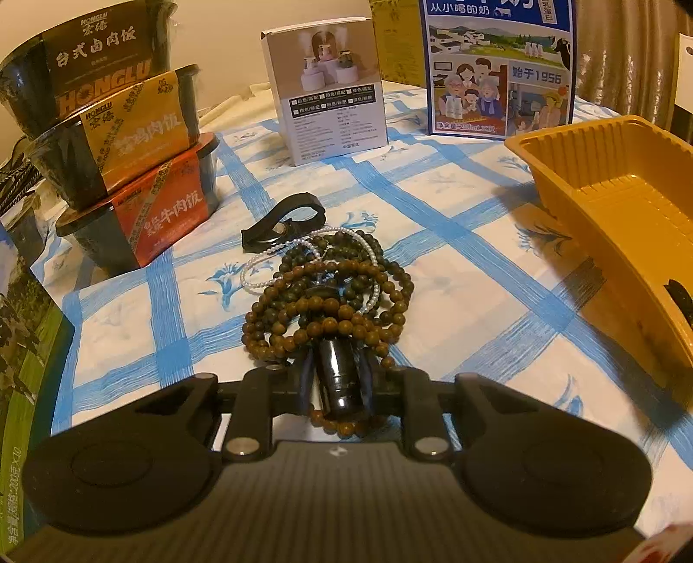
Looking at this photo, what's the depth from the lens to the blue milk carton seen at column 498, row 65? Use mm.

Maybe 329 millimetres.

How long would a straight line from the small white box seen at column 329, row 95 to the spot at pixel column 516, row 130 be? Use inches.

About 10.7 inches apart.

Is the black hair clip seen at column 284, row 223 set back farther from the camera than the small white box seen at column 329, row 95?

No.

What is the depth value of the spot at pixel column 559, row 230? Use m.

Its depth is about 0.233 metres.

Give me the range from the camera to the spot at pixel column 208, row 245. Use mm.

It's roughly 289 millimetres from the lens.

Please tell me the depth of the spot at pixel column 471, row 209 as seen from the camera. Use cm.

Roughly 27.3 centimetres.

